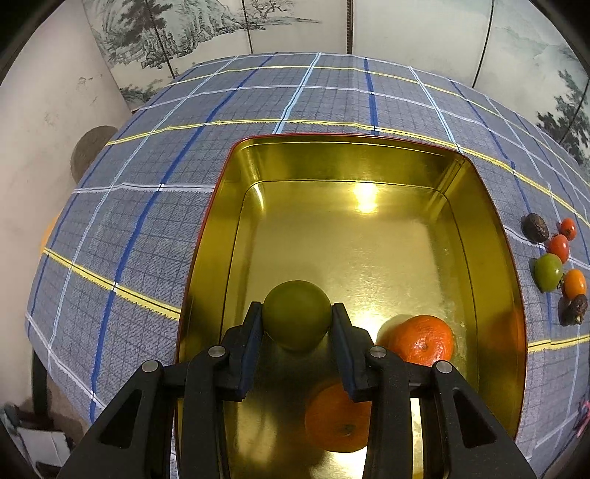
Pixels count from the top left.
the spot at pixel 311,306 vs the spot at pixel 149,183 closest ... The spot at pixel 311,306.
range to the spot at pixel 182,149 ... 9 inches.
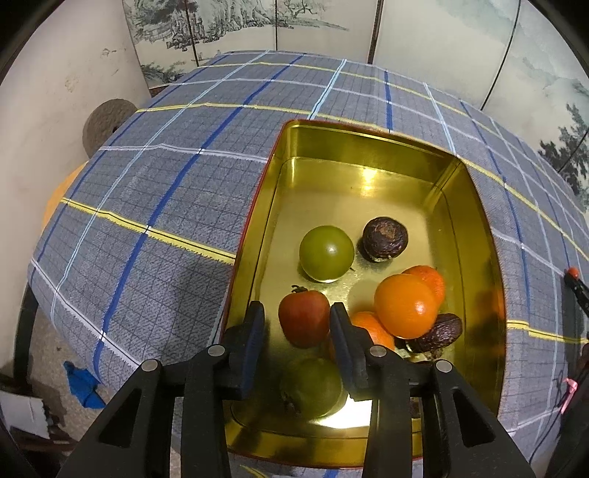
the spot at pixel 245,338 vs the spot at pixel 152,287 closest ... The spot at pixel 245,338.
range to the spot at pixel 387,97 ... 12 inches.
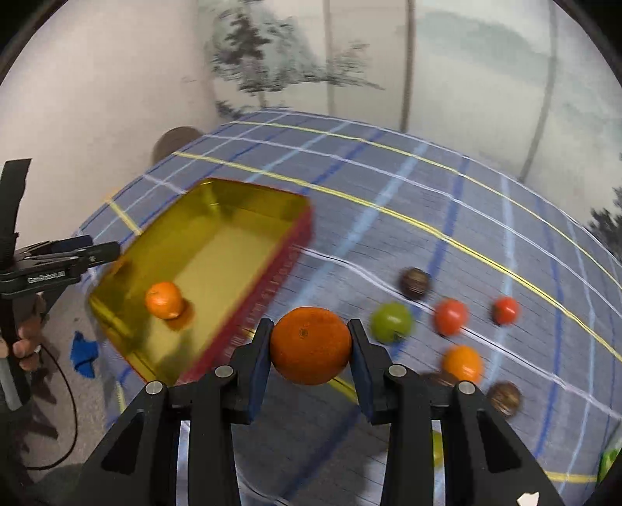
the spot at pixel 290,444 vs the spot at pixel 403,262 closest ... The spot at pixel 290,444.
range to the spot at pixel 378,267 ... 10 inches.
